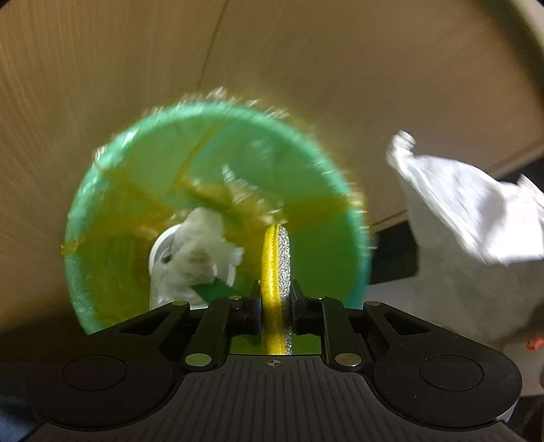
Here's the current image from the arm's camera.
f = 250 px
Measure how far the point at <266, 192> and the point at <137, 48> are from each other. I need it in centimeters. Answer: 21.3
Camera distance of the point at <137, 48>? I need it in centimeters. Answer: 15.2
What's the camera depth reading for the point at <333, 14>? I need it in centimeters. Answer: 14.5
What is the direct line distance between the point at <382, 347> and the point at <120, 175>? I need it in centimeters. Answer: 21.4
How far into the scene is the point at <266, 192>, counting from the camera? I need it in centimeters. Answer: 30.2
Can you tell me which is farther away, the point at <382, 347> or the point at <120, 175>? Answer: point at <120, 175>
